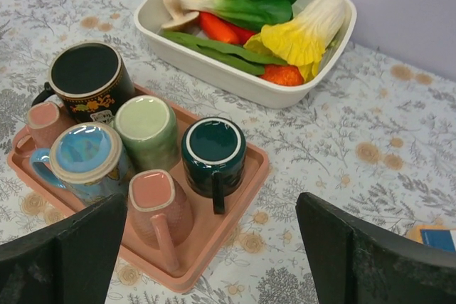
From the camera's perspective, should a hand pushing the brown handle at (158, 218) sideways toward the gripper start on its left or right side?
left
If the photo were cut vertically halfway between the mug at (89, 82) and the brown handle, would the brown handle be on the right or left piece?
right
To centre the mug in view, should the wrist camera pan left or right?
left
